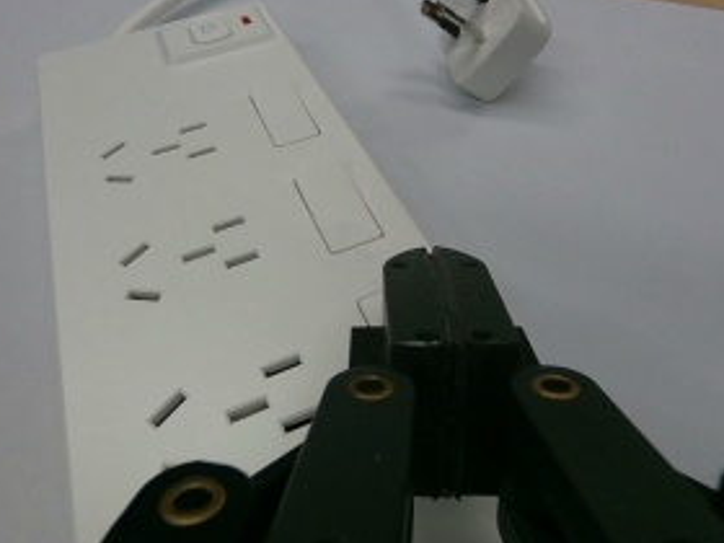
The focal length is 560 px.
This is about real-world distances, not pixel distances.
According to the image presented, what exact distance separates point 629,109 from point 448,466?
0.17 meters

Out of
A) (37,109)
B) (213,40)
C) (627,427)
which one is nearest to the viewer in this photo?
(627,427)

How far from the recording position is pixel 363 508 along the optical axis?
0.170ft

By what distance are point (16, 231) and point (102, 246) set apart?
0.200 feet

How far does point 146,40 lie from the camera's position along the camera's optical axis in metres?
0.20

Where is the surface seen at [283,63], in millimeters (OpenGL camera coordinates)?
(-26, 69, -185)

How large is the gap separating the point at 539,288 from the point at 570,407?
8.9 centimetres

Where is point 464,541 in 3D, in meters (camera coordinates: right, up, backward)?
(0.016, -0.043, -0.089)

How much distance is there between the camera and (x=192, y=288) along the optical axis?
0.13 meters

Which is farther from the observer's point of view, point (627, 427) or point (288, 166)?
point (288, 166)

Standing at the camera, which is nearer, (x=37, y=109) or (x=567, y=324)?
(x=567, y=324)

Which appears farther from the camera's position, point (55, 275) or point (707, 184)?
point (707, 184)

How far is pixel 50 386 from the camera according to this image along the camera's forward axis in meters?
0.14

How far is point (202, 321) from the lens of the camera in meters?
0.12

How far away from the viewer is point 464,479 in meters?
0.08

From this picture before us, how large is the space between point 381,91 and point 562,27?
0.292 ft

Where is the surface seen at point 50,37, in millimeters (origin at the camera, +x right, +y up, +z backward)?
(-143, 108, -259)

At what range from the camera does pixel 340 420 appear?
0.215ft

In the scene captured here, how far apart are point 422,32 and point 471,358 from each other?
0.20 metres

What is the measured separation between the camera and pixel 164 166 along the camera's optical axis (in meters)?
0.16

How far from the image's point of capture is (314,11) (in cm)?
25.7

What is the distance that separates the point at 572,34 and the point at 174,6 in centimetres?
18.3

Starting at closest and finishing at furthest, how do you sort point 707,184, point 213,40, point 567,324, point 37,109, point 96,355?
point 96,355 → point 567,324 → point 707,184 → point 213,40 → point 37,109
